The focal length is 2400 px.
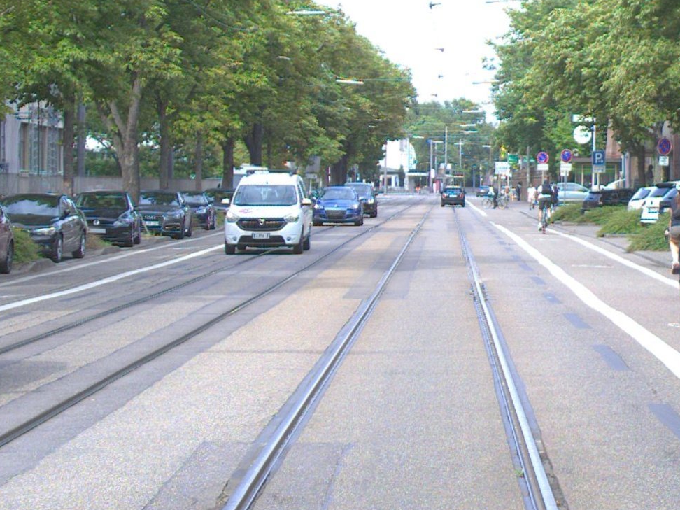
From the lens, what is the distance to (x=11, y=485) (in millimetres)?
12048

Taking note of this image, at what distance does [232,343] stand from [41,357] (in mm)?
2429

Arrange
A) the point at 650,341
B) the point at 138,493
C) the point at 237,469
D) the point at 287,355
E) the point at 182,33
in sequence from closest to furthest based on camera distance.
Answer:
1. the point at 138,493
2. the point at 237,469
3. the point at 287,355
4. the point at 650,341
5. the point at 182,33

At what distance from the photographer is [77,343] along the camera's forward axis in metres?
22.8

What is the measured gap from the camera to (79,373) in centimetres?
1926

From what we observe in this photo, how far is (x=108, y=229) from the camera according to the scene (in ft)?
200

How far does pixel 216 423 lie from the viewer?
1510 centimetres

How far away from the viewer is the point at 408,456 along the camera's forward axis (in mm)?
13409

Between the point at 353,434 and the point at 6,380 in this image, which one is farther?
the point at 6,380

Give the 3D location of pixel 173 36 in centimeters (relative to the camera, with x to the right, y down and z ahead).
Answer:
(-452, -590, 6516)

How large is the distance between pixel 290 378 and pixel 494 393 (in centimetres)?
188

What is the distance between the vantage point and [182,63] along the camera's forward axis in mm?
64535

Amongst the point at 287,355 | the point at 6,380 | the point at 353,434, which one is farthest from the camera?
the point at 287,355

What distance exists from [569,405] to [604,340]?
725 cm

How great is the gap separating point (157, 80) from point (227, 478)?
56.0 m

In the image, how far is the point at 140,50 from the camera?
6499cm

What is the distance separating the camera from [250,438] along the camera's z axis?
46.7ft

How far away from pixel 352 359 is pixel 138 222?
41.2 metres

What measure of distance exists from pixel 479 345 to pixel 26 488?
11.2 meters

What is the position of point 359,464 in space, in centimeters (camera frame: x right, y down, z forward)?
(10, 113, 1307)

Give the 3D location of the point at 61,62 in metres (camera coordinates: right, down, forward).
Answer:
(-6.28, -4.32, 54.33)

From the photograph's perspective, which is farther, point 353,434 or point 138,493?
point 353,434
